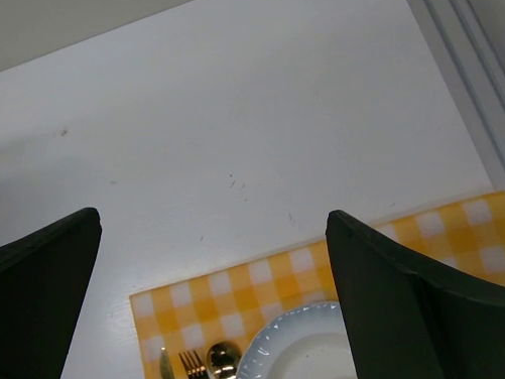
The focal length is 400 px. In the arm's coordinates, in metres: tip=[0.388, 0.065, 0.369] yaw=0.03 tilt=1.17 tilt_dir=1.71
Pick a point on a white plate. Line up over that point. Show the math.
White plate: pixel (296, 361)
Going straight down, the gripper lands at: (290, 262)
Gap right in the picture ≈ 0.002 m
Gap up in the picture ≈ -0.108 m
Picture right, in the arm's axes = (cos(yaw), sin(yaw)) = (cos(0.03), sin(0.03)) = (1.000, 0.030)
Picture up, in the arm's axes = (-sin(yaw), cos(yaw)) = (-0.030, 1.000)
Move = gap right × picture right + gap up × picture up = 0.002 × (1.000, 0.030) + (-0.108) × (-0.030, 1.000) = (0.005, -0.108) m
New position = tip + move = (0.388, 0.065) + (0.005, -0.108) = (0.393, -0.043) m
Length of the move = √(0.005² + (-0.108)²) = 0.108 m
Lined up already (within 0.02 m)? 0.108 ≥ 0.02, so no
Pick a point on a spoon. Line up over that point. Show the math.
Spoon: pixel (223, 356)
Going straight down, the gripper lands at: (290, 262)
Gap right in the picture ≈ -0.079 m
Gap up in the picture ≈ -0.105 m
Picture right, in the arm's axes = (cos(yaw), sin(yaw)) = (cos(0.03), sin(0.03)) = (1.000, 0.030)
Picture up, in the arm's axes = (-sin(yaw), cos(yaw)) = (-0.030, 1.000)
Move = gap right × picture right + gap up × picture up = -0.079 × (1.000, 0.030) + (-0.105) × (-0.030, 1.000) = (-0.076, -0.107) m
New position = tip + move = (0.388, 0.065) + (-0.076, -0.107) = (0.312, -0.042) m
Length of the move = √((-0.076)² + (-0.107)²) = 0.131 m
Lined up already (within 0.02 m)? 0.131 ≥ 0.02, so no
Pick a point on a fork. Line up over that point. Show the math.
Fork: pixel (196, 371)
Going straight down, the gripper lands at: (290, 262)
Gap right in the picture ≈ -0.115 m
Gap up in the picture ≈ -0.125 m
Picture right, in the arm's axes = (cos(yaw), sin(yaw)) = (cos(0.03), sin(0.03)) = (1.000, 0.030)
Picture up, in the arm's axes = (-sin(yaw), cos(yaw)) = (-0.030, 1.000)
Move = gap right × picture right + gap up × picture up = -0.115 × (1.000, 0.030) + (-0.125) × (-0.030, 1.000) = (-0.111, -0.128) m
New position = tip + move = (0.388, 0.065) + (-0.111, -0.128) = (0.277, -0.063) m
Length of the move = √((-0.111)² + (-0.128)²) = 0.169 m
Lined up already (within 0.02 m)? 0.169 ≥ 0.02, so no
